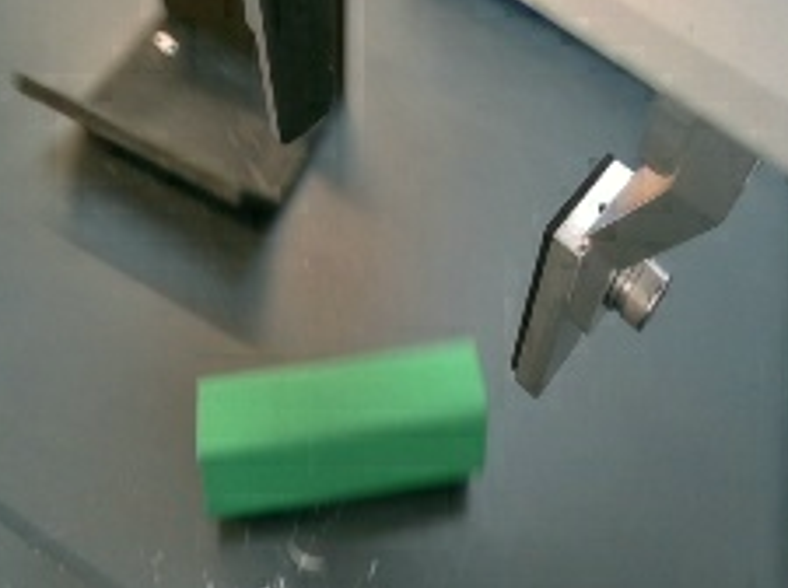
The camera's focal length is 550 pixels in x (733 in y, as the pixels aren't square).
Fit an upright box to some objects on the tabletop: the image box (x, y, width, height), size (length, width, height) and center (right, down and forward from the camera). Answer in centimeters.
- green rectangular block: [196, 343, 291, 175]; [9.9, 3.3, 3.7]; [-1.8, 4.5, 20.1] cm

